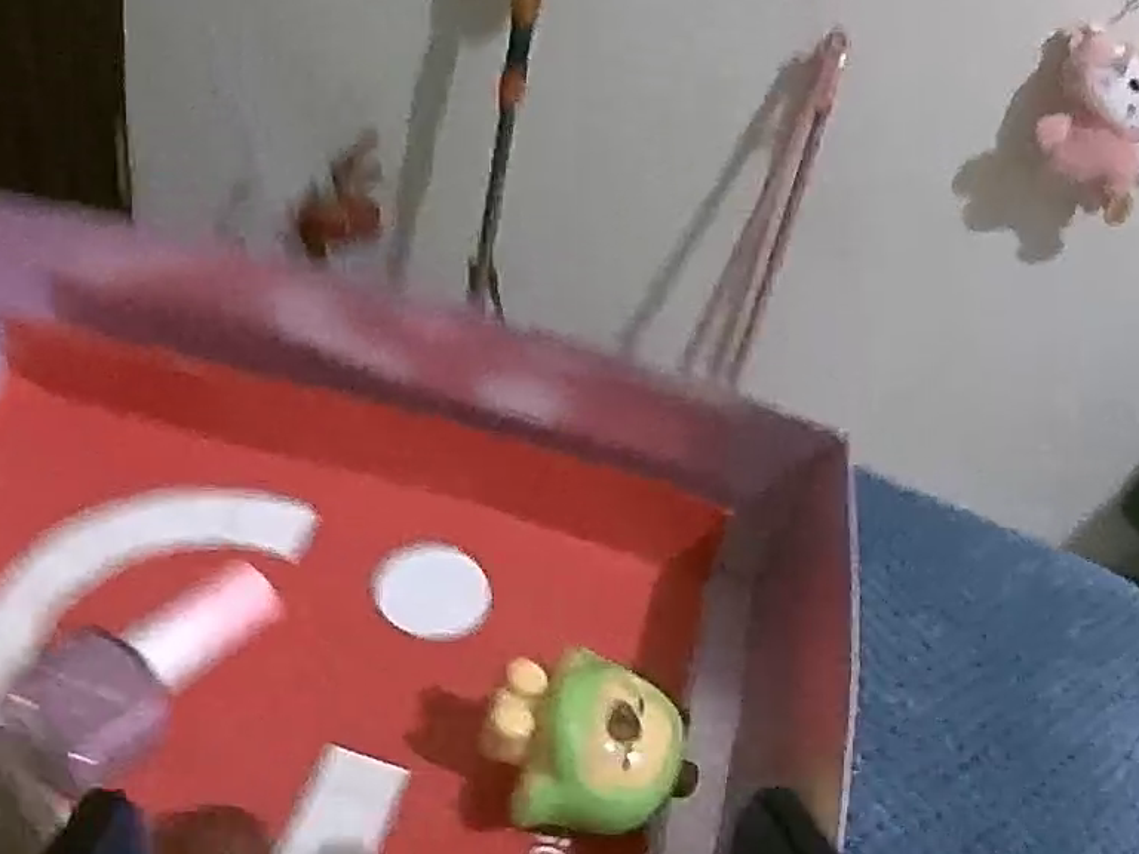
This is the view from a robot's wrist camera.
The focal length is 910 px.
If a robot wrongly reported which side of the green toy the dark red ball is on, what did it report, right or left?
right
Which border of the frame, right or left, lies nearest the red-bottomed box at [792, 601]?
right
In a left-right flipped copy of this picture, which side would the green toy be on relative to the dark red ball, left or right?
left
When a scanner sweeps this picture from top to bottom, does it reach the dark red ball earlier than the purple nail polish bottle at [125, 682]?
no
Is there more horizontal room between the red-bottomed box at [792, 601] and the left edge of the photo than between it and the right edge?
yes
